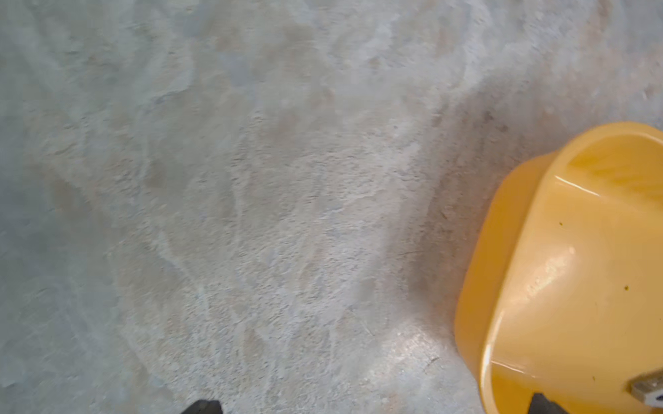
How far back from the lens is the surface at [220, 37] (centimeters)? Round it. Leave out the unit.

20

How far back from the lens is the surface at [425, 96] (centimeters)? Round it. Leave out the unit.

20

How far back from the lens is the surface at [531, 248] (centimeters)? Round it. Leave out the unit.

20

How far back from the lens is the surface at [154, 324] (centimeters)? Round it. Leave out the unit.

20

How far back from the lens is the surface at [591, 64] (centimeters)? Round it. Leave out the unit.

20

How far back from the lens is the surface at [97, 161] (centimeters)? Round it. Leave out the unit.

20

